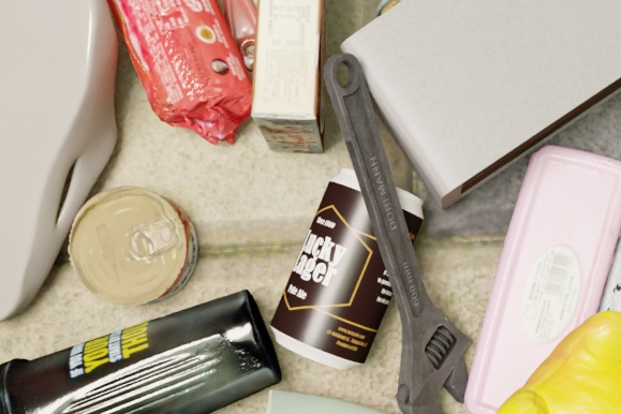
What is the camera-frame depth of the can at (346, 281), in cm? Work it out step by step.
Opposite edges: (399, 188), (326, 365)
Actual size across the line of sight ~ 13.3 cm
Size in pixels = sqrt((399 - 326)**2 + (365 - 188)**2) = 191 px
Focal length ~ 980 px
Depth = focal length * actual size / size in pixels = 980 * 13.3 / 191 = 68.2 cm
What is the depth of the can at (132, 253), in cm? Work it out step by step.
Opposite edges: (68, 245), (197, 245)
Actual size across the line of sight ~ 9.4 cm
Size in pixels = 197 - 68 = 129 px
Depth = focal length * actual size / size in pixels = 980 * 9.4 / 129 = 71.4 cm
